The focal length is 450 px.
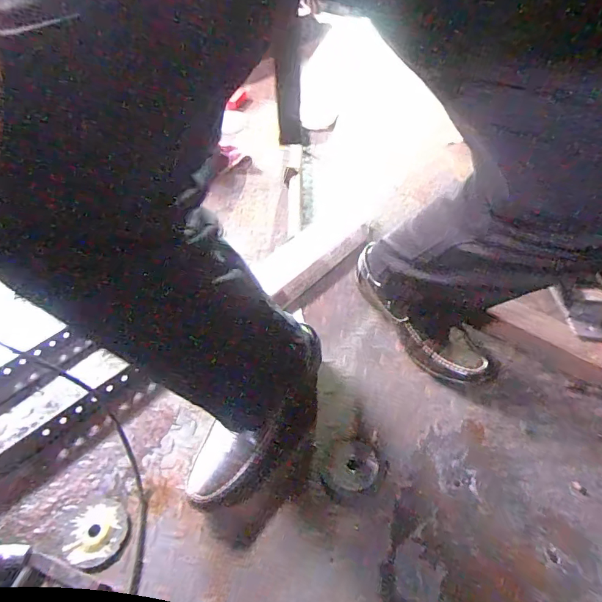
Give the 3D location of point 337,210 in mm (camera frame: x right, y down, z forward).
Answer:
(104, -259, 1282)

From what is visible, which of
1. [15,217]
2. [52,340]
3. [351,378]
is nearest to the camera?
[15,217]

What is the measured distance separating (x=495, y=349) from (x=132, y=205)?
0.611 metres

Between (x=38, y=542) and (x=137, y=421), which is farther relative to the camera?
(x=137, y=421)

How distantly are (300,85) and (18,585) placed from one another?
1192 millimetres

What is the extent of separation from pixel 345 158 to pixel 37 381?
0.953 m

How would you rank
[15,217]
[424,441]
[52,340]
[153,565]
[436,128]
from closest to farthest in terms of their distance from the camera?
[15,217], [153,565], [424,441], [52,340], [436,128]

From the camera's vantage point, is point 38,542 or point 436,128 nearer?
point 38,542

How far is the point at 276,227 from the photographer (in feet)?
3.426

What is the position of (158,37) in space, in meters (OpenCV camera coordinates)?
(-0.113, -0.208, 0.354)

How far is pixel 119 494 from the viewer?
61.7 cm

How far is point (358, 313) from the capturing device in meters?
0.817

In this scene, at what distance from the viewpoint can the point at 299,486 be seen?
0.609 m

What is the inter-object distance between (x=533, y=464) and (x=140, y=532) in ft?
1.747

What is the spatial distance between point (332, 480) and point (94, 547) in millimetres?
314

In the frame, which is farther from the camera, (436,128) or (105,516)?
(436,128)

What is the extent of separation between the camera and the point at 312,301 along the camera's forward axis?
0.856 meters

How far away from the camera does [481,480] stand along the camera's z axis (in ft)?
1.956

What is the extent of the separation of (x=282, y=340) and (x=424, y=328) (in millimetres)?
245

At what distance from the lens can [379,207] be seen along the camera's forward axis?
1280mm

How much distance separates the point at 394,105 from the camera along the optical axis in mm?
1289

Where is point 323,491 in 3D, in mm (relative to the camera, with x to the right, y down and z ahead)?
(30, 256, 602)

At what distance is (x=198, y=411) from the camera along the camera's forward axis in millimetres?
702
